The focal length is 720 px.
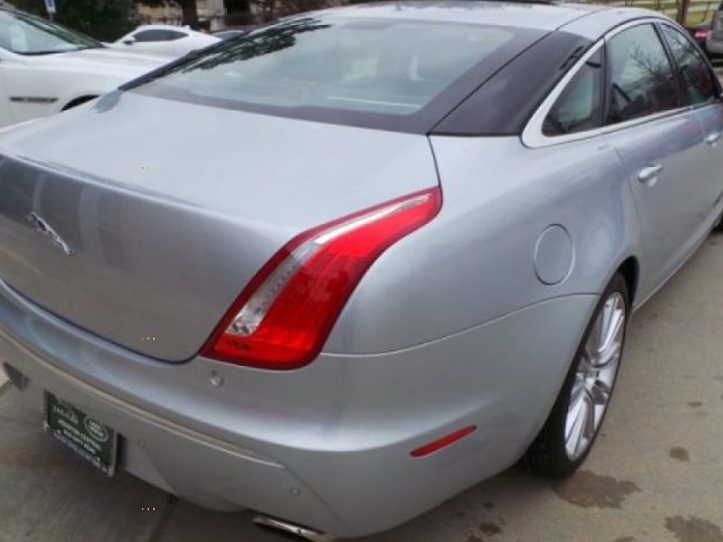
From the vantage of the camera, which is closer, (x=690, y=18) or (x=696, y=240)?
(x=696, y=240)

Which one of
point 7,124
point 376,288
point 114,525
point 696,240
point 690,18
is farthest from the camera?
point 690,18

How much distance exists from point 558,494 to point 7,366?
5.69 ft

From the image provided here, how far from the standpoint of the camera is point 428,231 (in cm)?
155

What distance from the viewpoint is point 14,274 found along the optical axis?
1982 mm

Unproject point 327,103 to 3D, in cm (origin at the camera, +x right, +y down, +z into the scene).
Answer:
(-10, -48, 207)

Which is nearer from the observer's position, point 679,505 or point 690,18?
point 679,505

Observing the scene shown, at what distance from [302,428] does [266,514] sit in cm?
31

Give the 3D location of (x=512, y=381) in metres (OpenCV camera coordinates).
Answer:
(0.37, 0.27, 1.76)

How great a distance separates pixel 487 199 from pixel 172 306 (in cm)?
77

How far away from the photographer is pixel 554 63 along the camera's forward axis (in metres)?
2.18

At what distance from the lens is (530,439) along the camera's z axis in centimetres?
196

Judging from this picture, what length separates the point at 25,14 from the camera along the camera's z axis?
6.85 meters

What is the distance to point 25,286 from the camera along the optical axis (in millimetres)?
1952

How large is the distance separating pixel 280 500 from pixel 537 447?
91 cm

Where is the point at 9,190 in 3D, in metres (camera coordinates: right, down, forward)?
(-0.92, -0.21, 1.90)

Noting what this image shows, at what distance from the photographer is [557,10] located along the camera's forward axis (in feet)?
8.63

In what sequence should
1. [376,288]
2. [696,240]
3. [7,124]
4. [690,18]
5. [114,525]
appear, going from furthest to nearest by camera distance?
[690,18] > [7,124] > [696,240] > [114,525] > [376,288]

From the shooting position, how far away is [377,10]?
2.80m

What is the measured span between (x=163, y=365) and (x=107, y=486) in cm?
89

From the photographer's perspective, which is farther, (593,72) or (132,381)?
(593,72)

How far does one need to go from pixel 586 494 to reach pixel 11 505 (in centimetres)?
180

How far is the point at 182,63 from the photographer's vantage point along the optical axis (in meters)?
2.74
